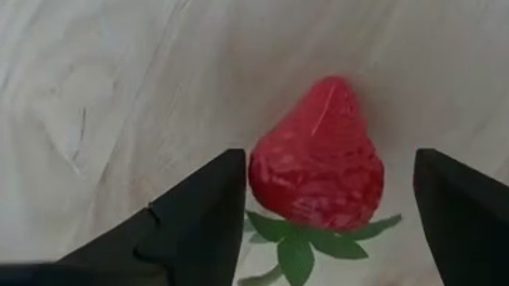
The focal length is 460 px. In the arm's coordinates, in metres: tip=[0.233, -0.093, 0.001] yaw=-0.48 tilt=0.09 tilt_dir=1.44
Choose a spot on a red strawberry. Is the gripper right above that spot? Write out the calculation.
Red strawberry: pixel (316, 163)
Spot straight below the gripper: (334, 172)
Offset right in the picture ≈ -0.005 m
Offset up in the picture ≈ 0.007 m
Picture right, in the arm's axes = (cos(yaw), sin(yaw)) = (cos(-0.48), sin(-0.48)) = (0.887, -0.462)
Picture up, in the arm's axes = (-sin(yaw), cos(yaw)) = (0.462, 0.887)
Move = offset right × picture right + offset up × picture up = -0.005 × (0.887, -0.462) + 0.007 × (0.462, 0.887) = (-0.001, 0.009) m
Goal = tip + move = (0.233, -0.093) + (-0.001, 0.009) = (0.232, -0.084) m
Distance to move = √((-0.001)² + 0.009²) = 0.009 m
Lined up (within 0.02 m)? 0.009 < 0.02, so yes
